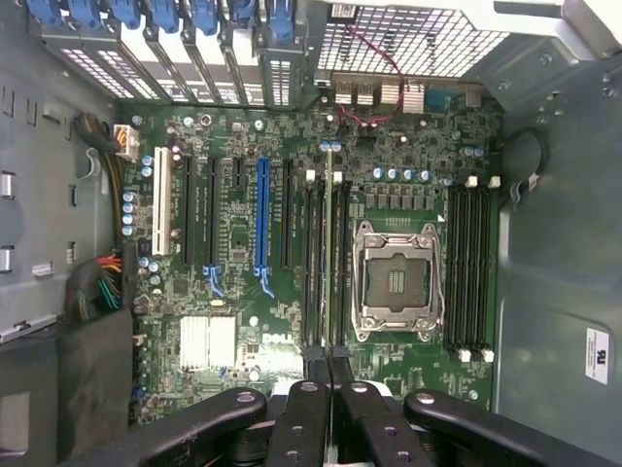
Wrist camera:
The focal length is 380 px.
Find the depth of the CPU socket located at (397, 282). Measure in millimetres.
about 330 millimetres
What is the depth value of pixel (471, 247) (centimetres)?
about 33.4 centimetres
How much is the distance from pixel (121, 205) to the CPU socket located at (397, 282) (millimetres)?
about 241 millimetres
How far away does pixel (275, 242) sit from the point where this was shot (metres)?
about 0.325 metres
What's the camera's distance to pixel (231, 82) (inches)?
about 10.6 inches
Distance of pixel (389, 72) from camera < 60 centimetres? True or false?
true
